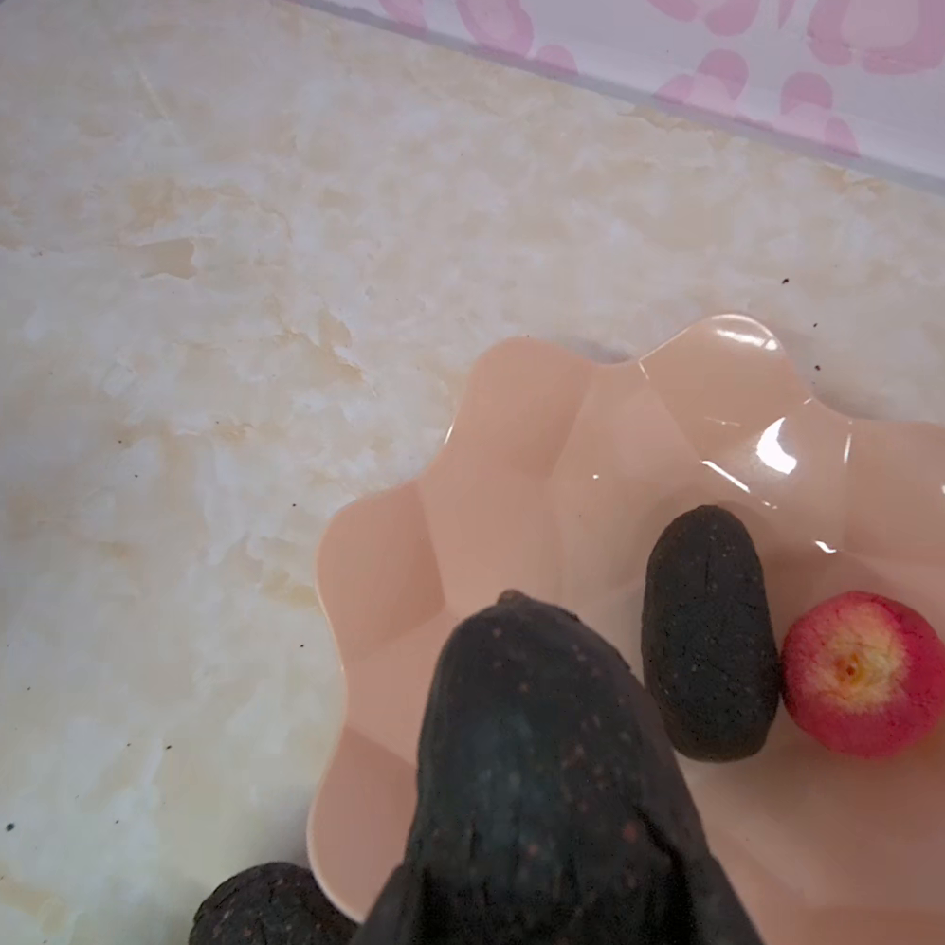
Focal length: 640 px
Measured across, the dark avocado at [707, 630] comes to 4.6 centimeters.
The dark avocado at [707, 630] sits 22.4 centimeters from the camera.
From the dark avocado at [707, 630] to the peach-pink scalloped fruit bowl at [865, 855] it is 8.5 centimeters.
